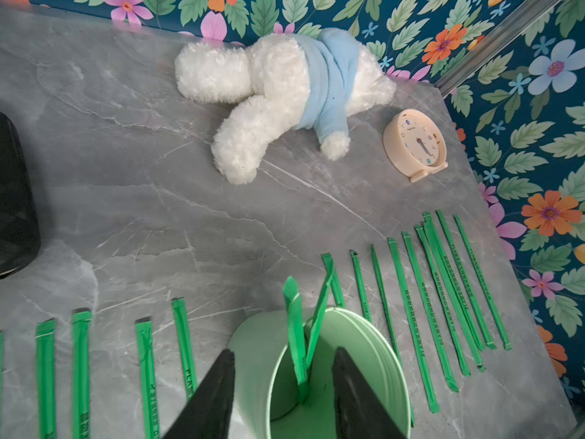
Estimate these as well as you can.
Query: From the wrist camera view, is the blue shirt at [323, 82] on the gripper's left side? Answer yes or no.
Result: no
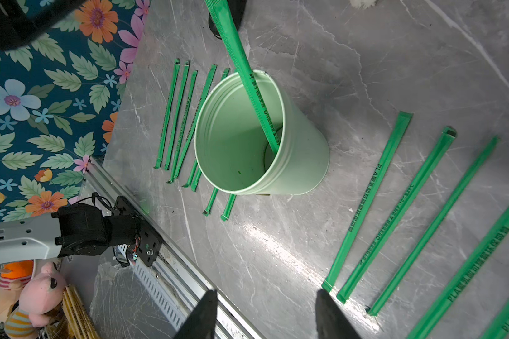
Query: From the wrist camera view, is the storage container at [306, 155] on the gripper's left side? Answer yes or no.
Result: no
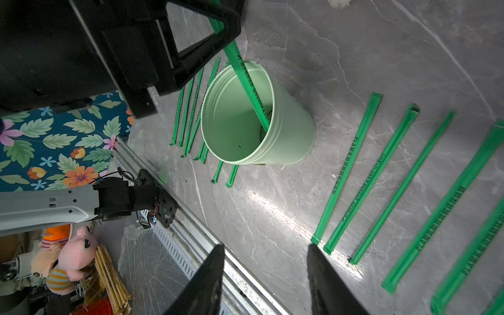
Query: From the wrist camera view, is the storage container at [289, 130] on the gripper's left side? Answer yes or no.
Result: no
